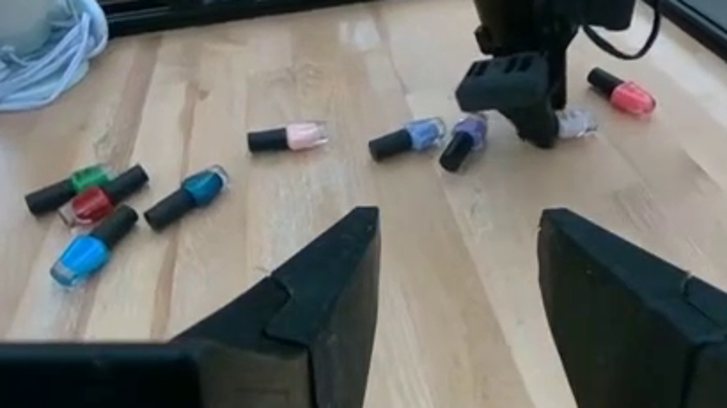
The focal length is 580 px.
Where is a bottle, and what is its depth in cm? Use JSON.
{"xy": [628, 96], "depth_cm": 47.1}
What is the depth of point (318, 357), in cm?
6.0
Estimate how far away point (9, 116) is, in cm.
51.8
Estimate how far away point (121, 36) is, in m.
0.635
